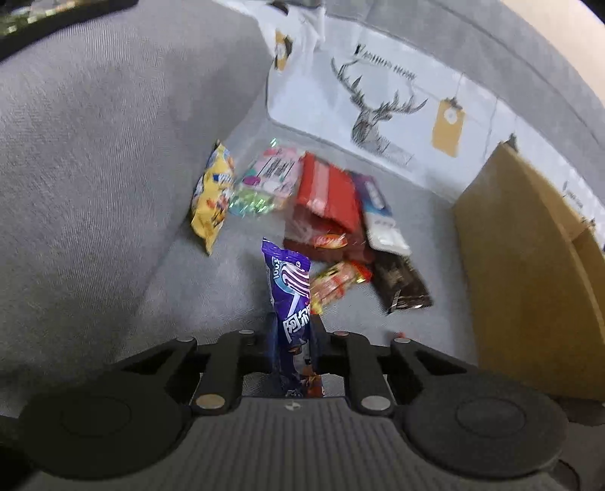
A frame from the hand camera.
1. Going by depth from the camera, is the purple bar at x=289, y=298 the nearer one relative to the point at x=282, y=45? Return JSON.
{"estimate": true}
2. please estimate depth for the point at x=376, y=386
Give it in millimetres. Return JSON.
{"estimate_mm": 66}
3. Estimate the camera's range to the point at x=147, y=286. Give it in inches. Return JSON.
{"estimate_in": 7}
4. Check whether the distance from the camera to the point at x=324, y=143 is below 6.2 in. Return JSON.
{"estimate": false}
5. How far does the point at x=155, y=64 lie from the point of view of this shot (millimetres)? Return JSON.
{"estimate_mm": 121}
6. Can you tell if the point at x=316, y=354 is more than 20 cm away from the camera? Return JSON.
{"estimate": false}
